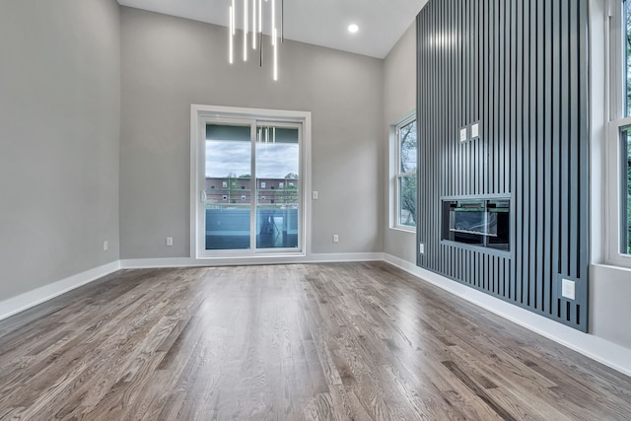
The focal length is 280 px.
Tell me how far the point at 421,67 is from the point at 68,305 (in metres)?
4.55

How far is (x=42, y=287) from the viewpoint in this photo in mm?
2588

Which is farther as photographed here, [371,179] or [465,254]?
[371,179]

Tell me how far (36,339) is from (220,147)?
313cm

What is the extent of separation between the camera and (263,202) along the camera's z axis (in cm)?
449

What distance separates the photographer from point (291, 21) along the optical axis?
3.92 m

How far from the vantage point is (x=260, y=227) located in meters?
4.51

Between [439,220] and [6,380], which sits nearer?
[6,380]

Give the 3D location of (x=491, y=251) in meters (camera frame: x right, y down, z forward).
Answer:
(1.53, 0.36, 2.43)

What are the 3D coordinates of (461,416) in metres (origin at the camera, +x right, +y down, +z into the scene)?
(0.61, 0.86, 1.16)

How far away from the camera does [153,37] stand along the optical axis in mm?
3994

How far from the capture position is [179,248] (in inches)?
161

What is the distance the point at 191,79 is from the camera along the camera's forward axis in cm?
411

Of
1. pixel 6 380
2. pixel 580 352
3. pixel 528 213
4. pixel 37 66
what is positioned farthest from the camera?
pixel 37 66

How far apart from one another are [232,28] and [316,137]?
6.25ft

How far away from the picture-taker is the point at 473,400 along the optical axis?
1.26 m

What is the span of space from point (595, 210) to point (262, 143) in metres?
3.95

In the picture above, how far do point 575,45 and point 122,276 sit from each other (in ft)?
15.8

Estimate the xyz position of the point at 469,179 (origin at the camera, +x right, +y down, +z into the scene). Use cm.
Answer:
(150, -30, 271)

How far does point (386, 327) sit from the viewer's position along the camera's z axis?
2.04m

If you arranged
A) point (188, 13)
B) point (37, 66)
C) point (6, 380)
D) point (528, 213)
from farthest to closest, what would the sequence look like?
1. point (188, 13)
2. point (37, 66)
3. point (528, 213)
4. point (6, 380)

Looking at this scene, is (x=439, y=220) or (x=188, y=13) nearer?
(x=439, y=220)

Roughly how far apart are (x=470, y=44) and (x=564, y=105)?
4.14 feet
